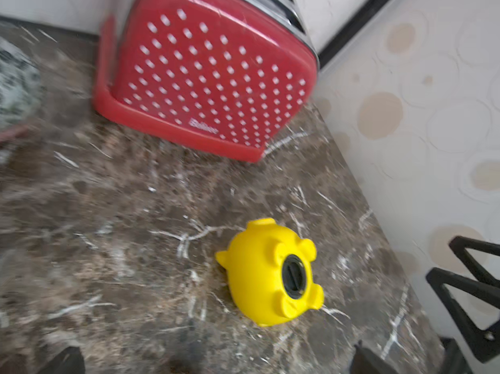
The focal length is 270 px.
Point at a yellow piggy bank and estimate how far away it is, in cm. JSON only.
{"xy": [266, 259], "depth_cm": 28.3}
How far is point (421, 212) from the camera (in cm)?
64.2
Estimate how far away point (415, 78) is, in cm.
61.2
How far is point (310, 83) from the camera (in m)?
0.350
